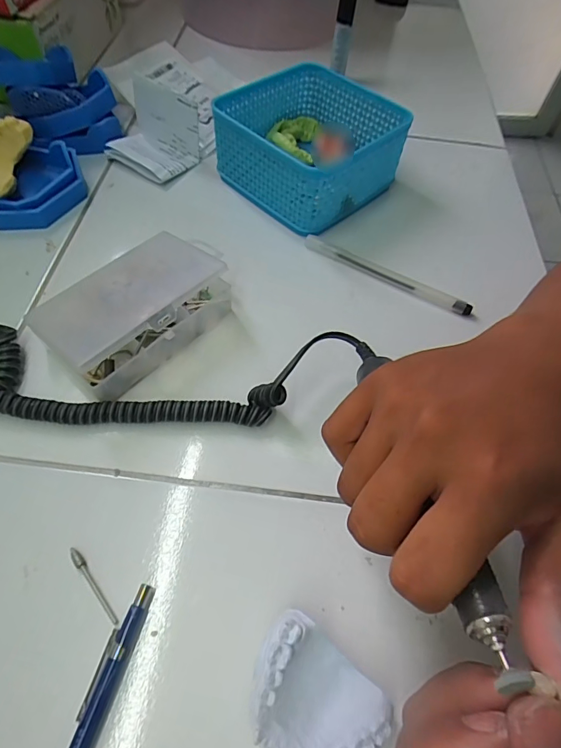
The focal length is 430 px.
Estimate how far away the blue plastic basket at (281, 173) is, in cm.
38.4
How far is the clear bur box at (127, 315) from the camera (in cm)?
28.9
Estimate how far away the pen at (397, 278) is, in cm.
34.4
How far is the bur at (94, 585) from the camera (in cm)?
22.1
